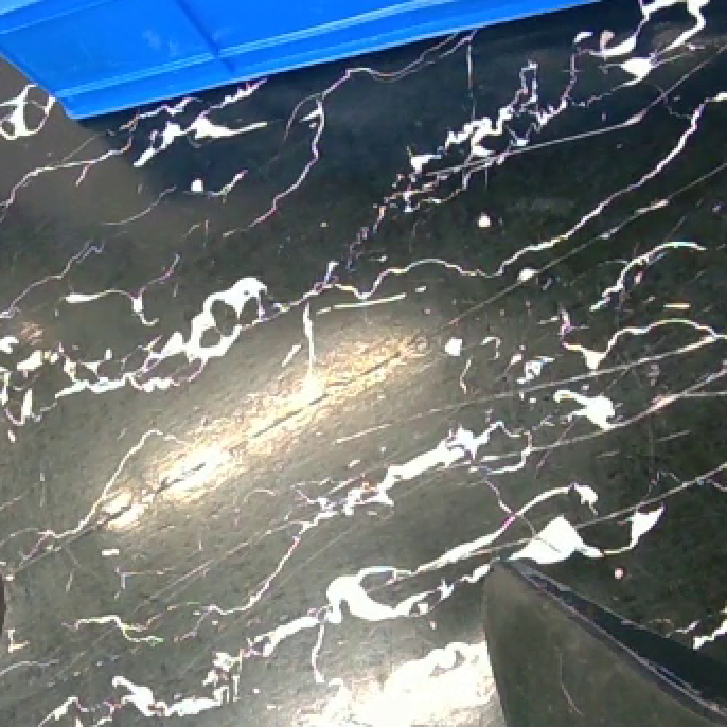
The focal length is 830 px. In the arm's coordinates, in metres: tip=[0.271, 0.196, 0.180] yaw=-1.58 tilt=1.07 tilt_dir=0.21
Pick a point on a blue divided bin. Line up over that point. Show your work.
Blue divided bin: at (111, 32)
Where the gripper would land: (420, 589)
Error right in the picture ≈ -0.098 m
Error up in the picture ≈ 0.211 m
Picture right, in the arm's axes = (cos(yaw), sin(yaw)) = (cos(-1.58), sin(-1.58)) = (-0.009, -1.000)
Picture up, in the arm's axes = (-sin(yaw), cos(yaw)) = (1.000, -0.009)
Move = error right * picture right + error up * picture up = -0.098 * (-0.009, -1.000) + 0.211 * (1.000, -0.009) = (0.212, 0.096) m
Goal = tip + move = (0.271, 0.196) + (0.212, 0.096) = (0.483, 0.292) m
Distance to move = sqrt(0.212^2 + 0.096^2) = 0.233 m
Lined up to begin with (within 0.02 m)? 0.233 >= 0.02, so no
